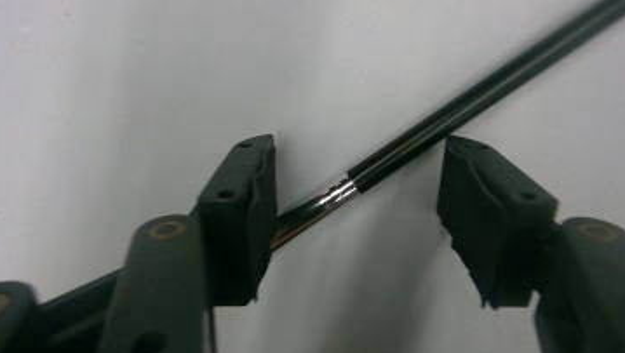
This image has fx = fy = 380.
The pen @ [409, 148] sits 4.1 in from the camera.
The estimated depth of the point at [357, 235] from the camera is 4.3 in.
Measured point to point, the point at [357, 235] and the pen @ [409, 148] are 1.2 in apart.
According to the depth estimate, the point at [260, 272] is 3.3 in from the camera.
